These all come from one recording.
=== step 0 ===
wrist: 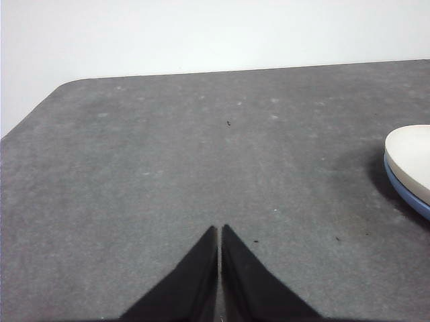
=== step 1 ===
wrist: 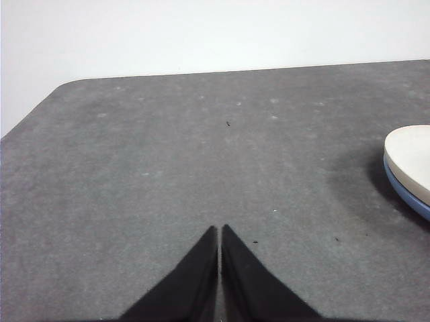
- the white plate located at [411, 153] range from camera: 0.36 metres
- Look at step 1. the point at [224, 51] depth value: 0.68 metres
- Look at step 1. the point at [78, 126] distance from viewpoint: 0.48 metres
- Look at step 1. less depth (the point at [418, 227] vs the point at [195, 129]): The point at [418, 227]
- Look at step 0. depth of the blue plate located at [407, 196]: 0.29 metres
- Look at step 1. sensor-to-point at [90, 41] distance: 0.64 metres
